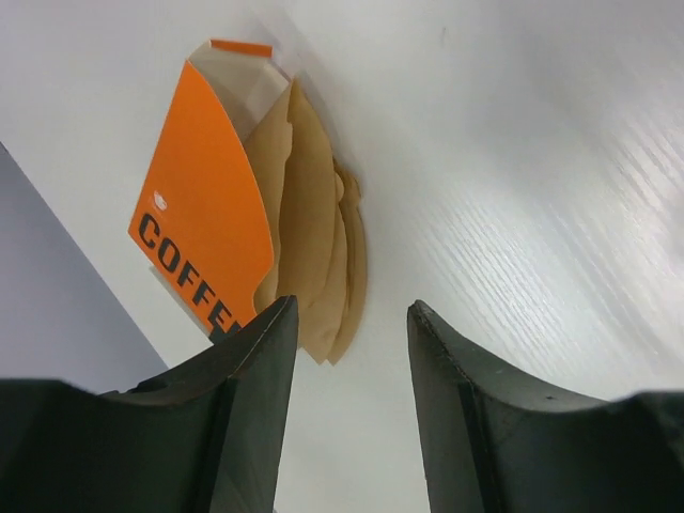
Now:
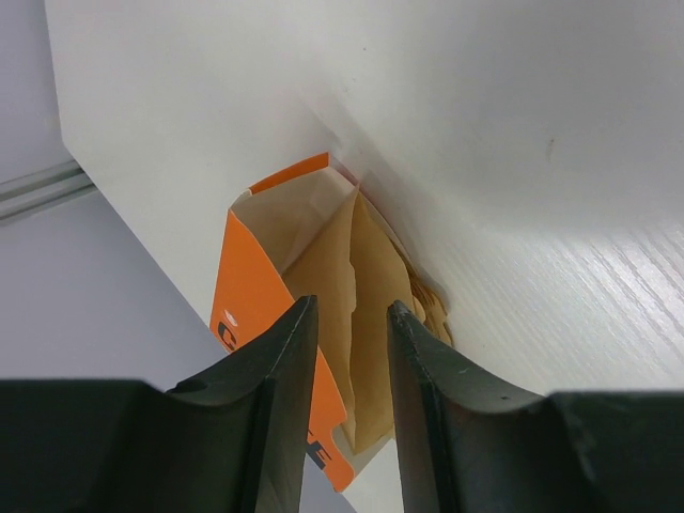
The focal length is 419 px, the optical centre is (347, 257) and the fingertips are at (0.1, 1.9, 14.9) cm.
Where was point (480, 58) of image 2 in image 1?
out of view
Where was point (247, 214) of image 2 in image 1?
[205, 67]
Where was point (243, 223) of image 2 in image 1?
[201, 75]
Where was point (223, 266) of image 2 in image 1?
[170, 120]
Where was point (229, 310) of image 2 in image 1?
[160, 189]
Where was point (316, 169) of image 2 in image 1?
[262, 57]
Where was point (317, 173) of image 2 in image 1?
[261, 66]
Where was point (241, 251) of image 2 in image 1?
[195, 103]
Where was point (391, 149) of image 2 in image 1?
[326, 49]
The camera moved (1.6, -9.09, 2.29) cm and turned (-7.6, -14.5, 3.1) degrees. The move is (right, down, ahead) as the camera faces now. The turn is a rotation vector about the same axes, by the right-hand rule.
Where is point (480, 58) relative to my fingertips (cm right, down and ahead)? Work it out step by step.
Same point in image 1: out of view, so can't triangulate
Estimated depth ≈ 13.3 cm
Right of the camera = (x - centre x) * depth / focal length = (480 - 347) * 13.3 / 419 = 4.2 cm
Down from the camera = (y - centre y) * depth / focal length = (58 - 257) * 13.3 / 419 = -6.3 cm
From the fingertips = (right, down, depth) - fingertips = (4.2, -6.3, 13.3) - (0.1, 1.9, 14.9) = (4.1, -8.2, -1.6) cm
Would the fingertips close on that exact spot? no
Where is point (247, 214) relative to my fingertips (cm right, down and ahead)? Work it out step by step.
Same point in image 1: (205, 67)
Lens distortion: small
Without the rotation = (205, 67) rotated by (7.6, 14.5, -3.1) degrees = (299, 14)
Disparity in y = 14 - 214 = -200 px
Pixels from centre = 14 - 257 = -243 px
Depth = (focal length * move down - pixels from centre * move ahead) / disparity = (419 * (-9.09) - (-243) * 2.29) / (-200) = (-3808.71 - (-556.47)) / (-200) = -3252.24 / (-200) = 16.3 cm
Right of the camera = (x - centre x) * depth / focal length = (247 - 347) * 16.3 / 419 = -3.9 cm
Down from the camera = (y - centre y) * depth / focal length = (214 - 257) * 16.3 / 419 = -1.7 cm
From the fingertips = (right, down, depth) - fingertips = (-3.9, -1.7, 16.3) - (0.1, 1.9, 14.9) = (-4.0, -3.6, 1.4) cm
Would the fingertips close on that exact spot? no
